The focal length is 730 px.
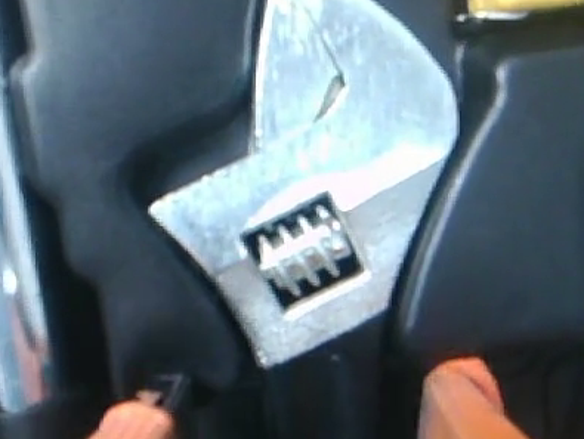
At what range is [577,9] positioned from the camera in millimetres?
116

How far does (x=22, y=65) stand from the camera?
0.108 metres

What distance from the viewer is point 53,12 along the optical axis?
106mm

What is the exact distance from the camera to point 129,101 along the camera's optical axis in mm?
109

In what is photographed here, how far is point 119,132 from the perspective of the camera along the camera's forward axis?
110 mm

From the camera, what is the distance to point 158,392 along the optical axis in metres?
0.106

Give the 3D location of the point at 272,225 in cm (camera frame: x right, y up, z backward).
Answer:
(-0.3, -0.1, -11.4)

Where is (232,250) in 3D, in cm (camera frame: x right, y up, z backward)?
(-0.9, -0.5, -11.4)

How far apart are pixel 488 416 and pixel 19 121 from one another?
7.9 cm

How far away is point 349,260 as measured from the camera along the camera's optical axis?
116mm

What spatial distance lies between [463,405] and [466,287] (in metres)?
0.021

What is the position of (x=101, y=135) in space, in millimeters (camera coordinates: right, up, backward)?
(-28, 12, -110)

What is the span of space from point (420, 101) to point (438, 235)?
0.021 m

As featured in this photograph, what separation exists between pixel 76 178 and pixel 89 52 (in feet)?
0.061

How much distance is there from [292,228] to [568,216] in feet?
0.144

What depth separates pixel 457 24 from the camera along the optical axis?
0.113m

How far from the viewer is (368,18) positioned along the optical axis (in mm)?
110
